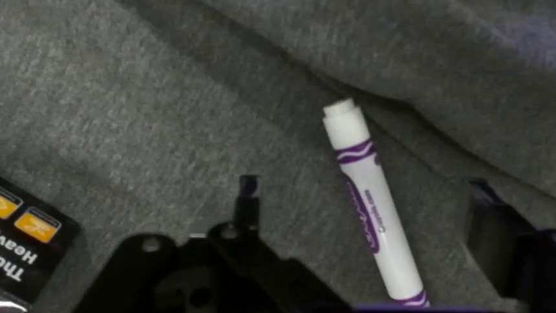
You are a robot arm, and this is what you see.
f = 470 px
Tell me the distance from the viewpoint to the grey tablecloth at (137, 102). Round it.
19 centimeters
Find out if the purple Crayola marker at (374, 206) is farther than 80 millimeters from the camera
yep
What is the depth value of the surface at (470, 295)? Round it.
20 centimeters
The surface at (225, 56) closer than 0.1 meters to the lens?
nope
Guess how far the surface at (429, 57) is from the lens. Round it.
16 centimeters
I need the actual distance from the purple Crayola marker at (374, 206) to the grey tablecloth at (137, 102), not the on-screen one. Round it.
10 centimeters
